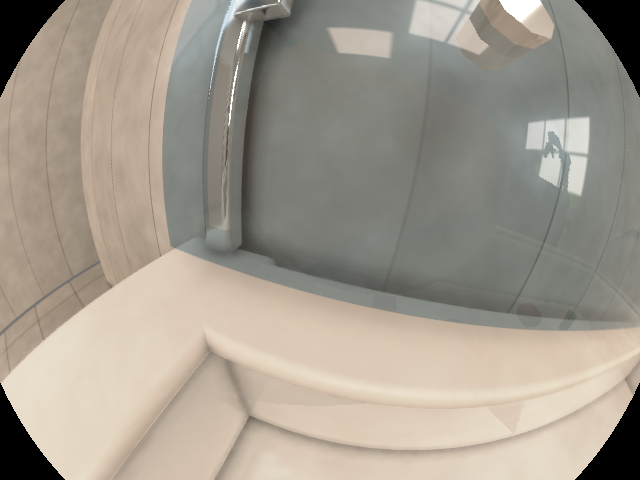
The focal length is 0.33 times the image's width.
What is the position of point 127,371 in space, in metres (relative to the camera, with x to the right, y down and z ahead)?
(-0.182, 0.124, 0.111)

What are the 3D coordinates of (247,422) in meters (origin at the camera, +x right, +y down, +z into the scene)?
(-0.178, 0.449, 0.360)

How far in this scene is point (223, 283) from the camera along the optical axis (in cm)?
26.8

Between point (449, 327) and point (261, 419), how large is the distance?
47.2 centimetres

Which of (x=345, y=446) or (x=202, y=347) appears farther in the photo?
(x=345, y=446)

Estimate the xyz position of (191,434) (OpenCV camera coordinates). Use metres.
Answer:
(-0.180, 0.272, 0.164)

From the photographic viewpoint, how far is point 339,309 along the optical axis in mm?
256

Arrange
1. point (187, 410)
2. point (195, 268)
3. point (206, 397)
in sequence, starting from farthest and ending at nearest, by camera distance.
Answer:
point (195, 268), point (206, 397), point (187, 410)

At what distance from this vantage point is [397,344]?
20.8 cm

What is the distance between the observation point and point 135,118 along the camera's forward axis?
0.353 m

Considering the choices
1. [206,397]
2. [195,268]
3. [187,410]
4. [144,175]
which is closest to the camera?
[187,410]

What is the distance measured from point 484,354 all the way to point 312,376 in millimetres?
218

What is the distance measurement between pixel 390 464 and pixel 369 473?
0.188ft

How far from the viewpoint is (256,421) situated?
36.9 cm

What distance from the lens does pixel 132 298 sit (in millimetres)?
194

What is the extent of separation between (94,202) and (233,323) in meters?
1.066

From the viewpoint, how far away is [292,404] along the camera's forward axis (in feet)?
0.905

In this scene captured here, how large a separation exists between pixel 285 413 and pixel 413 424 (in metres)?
0.236

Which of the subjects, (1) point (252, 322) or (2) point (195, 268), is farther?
(2) point (195, 268)

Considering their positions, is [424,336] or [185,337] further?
[424,336]

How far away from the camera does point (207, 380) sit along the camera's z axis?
8.39 inches

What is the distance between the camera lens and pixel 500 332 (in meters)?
0.215

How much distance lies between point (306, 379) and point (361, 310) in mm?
119
